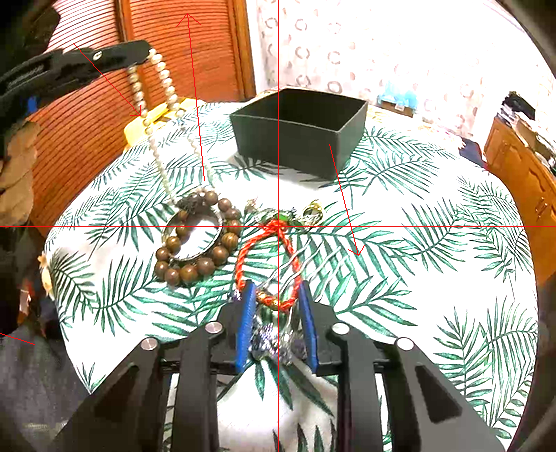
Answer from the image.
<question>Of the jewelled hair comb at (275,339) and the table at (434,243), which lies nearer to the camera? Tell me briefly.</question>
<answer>The jewelled hair comb, I think.</answer>
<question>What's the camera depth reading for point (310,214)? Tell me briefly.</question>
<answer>That's 0.182 m.</answer>
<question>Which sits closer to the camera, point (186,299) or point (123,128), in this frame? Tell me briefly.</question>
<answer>Looks like point (186,299).</answer>
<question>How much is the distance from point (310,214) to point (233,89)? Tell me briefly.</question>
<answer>Straight line: 1.350 m.</answer>
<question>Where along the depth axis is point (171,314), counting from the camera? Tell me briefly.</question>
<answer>I'd estimate 0.135 m.</answer>
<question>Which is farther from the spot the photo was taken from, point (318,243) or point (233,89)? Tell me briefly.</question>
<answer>Point (233,89), I'd say.</answer>
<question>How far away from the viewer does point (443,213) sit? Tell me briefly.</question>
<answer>0.171 m, roughly.</answer>
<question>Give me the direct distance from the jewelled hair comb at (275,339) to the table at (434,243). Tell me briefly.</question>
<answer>About 0.156 m apart.</answer>
